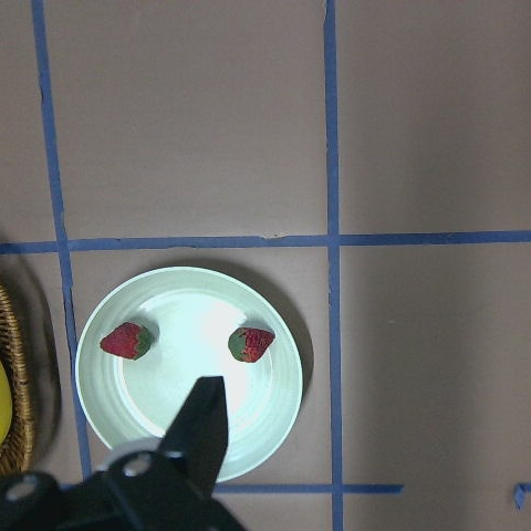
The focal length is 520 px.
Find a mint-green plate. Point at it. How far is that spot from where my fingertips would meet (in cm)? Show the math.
Where the fingertips would meet: at (380, 389), depth ~ 15.9 cm
Mint-green plate: at (193, 306), depth ~ 45.4 cm
Forward = object depth - fingertip depth = 45.4 - 15.9 = 29.5 cm
Right of the fingertips ~ -14.3 cm
Down from the fingertips ~ -0.1 cm
Straight-line distance = sqrt(forward**2 + right**2 + down**2) = sqrt(29.5**2 + (-14.3)**2 + (-0.1)**2) = 32.8 cm
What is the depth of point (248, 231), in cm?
44.7
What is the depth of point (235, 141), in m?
0.433
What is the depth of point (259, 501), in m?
0.492
